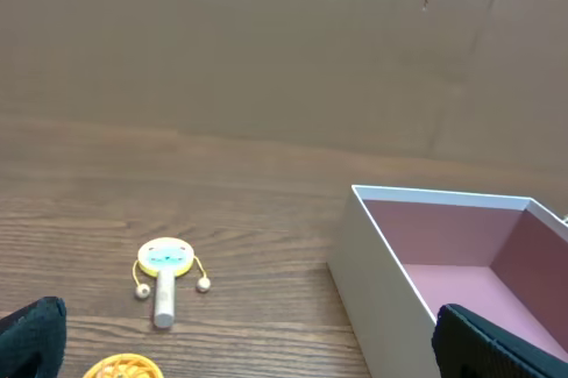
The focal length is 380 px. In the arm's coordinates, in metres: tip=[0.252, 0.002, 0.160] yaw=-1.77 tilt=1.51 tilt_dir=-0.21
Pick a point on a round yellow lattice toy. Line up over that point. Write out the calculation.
Round yellow lattice toy: pixel (126, 372)
Going straight down, the gripper lands: below the image
Error right in the image ≈ -0.055 m
Error up in the image ≈ 0.074 m
Image right, in the arm's axes = (cos(yaw), sin(yaw)) = (cos(-1.77), sin(-1.77)) = (-0.198, -0.980)
Image up, in the arm's axes = (-sin(yaw), cos(yaw)) = (0.980, -0.198)
Move = error right × image right + error up × image up = -0.055 × (-0.198, -0.980) + 0.074 × (0.980, -0.198) = (0.083, 0.039) m
New position = tip + move = (0.252, 0.002) + (0.083, 0.039) = (0.335, 0.041) m
Length of the move = √(0.083² + 0.039²) = 0.092 m
Lined up before moving (within 0.02 m)? 0.092 ≥ 0.02, so no
